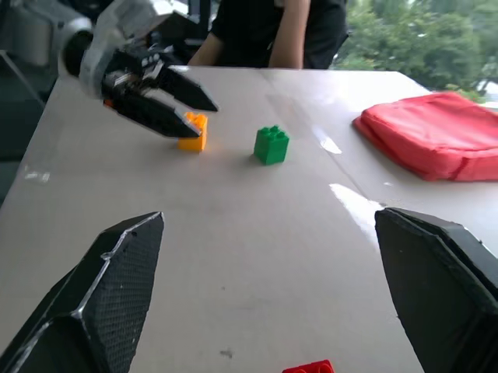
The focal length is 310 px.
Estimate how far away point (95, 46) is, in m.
0.267
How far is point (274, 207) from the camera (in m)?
0.336
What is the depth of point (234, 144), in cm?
42.6
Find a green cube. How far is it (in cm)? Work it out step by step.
Location: (272, 140)
Edge pixels: (267, 165), (275, 126)
Size in the image = sqrt((275 - 267)**2 + (165 - 126)**2) = 40 px
True size ~ 5.0 cm
Depth = focal length * true size / size in the image = 310 * 5.0 / 40 = 38.8 cm
